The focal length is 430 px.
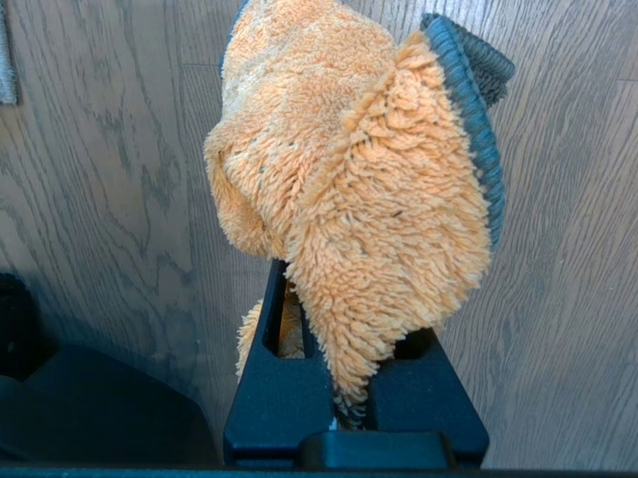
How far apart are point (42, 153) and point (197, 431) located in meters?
0.352

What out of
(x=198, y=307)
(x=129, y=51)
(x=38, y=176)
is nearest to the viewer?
(x=129, y=51)

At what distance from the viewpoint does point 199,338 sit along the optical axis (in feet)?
1.643

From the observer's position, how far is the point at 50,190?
41.8cm

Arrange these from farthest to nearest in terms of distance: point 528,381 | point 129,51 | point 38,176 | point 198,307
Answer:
point 528,381 > point 198,307 > point 38,176 > point 129,51

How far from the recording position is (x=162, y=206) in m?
0.428

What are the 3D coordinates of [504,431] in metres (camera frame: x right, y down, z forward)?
(0.248, 0.258, 0.582)

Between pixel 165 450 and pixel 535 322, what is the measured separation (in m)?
0.429

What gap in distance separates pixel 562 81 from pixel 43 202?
0.511m

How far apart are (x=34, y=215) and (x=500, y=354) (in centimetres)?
54.8

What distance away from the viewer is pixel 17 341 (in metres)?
0.445

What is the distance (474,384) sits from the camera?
21.48 inches

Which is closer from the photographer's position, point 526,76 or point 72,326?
point 526,76

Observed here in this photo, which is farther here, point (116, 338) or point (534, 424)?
point (534, 424)

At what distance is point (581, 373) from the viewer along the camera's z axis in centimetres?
53.6

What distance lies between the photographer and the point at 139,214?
1.416 ft

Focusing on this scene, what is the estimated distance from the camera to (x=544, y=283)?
1.579 ft

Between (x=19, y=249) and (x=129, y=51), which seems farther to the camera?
(x=19, y=249)

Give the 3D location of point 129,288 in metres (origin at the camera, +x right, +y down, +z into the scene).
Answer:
(-0.213, 0.055, 0.469)

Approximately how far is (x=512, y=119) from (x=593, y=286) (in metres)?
0.222

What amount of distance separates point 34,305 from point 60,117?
0.229 meters

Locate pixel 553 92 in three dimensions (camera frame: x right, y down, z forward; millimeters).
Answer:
(210, -132, 393)

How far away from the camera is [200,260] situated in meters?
0.456
